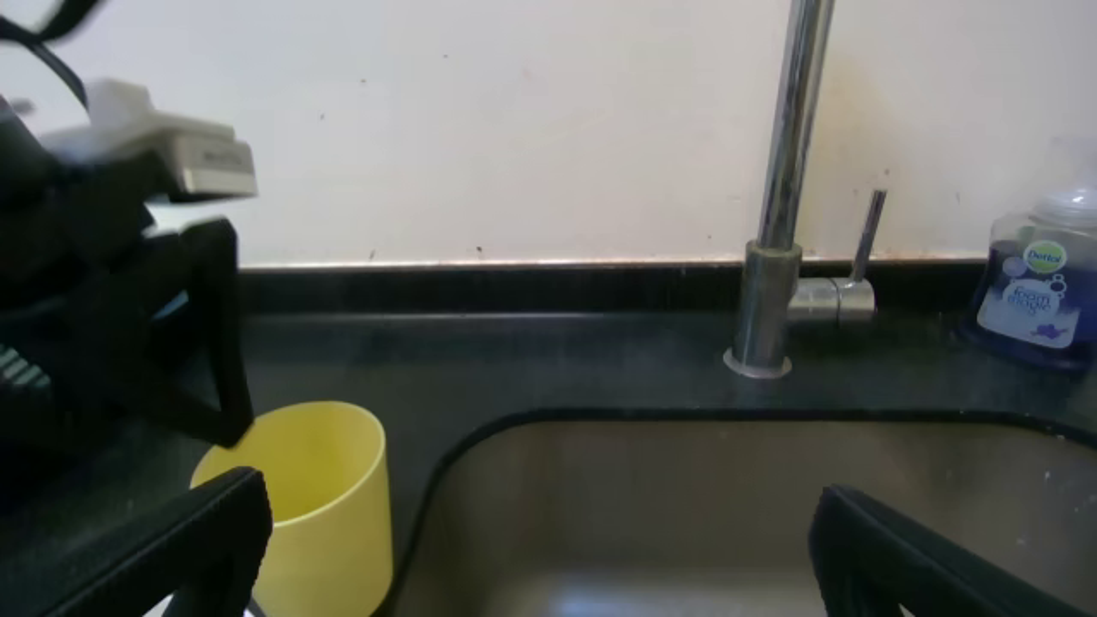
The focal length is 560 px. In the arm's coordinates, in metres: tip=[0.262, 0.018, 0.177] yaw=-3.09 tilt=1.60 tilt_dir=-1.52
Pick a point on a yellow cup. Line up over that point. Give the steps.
Yellow cup: pixel (314, 443)
Going straight down, the gripper lands: below the picture
Gap right in the picture ~ -0.118 m
Gap up in the picture ~ 0.131 m
Picture right, in the arm's axes = (cos(yaw), sin(yaw)) = (cos(-3.09), sin(-3.09)) = (-0.999, -0.052)
Picture up, in the arm's axes = (-sin(yaw), cos(yaw)) = (0.052, -0.999)
Move = gap right * picture right + gap up * picture up = -0.118 * (-0.999, -0.052) + 0.131 * (0.052, -0.999) = (0.125, -0.125) m
Goal = tip + move = (0.262, 0.018) + (0.125, -0.125) = (0.387, -0.107) m
Distance to move = sqrt(0.125**2 + (-0.125)**2) = 0.177 m
Lined up already (within 0.02 m)? 0.177 >= 0.02, so no
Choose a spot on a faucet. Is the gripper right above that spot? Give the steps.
Faucet: pixel (782, 299)
Going straight down, the gripper lands: below the picture
Gap right in the picture ~ 0.151 m
Gap up in the picture ~ 0.275 m
Picture right, in the arm's axes = (cos(yaw), sin(yaw)) = (cos(-3.09), sin(-3.09)) = (-0.999, -0.052)
Picture up, in the arm's axes = (-sin(yaw), cos(yaw)) = (0.052, -0.999)
Move = gap right * picture right + gap up * picture up = 0.151 * (-0.999, -0.052) + 0.275 * (0.052, -0.999) = (-0.137, -0.283) m
Goal = tip + move = (0.262, 0.018) + (-0.137, -0.283) = (0.125, -0.265) m
Distance to move = sqrt((-0.137)**2 + (-0.283)**2) = 0.314 m
Lined up (within 0.02 m)? 0.314 >= 0.02, so no
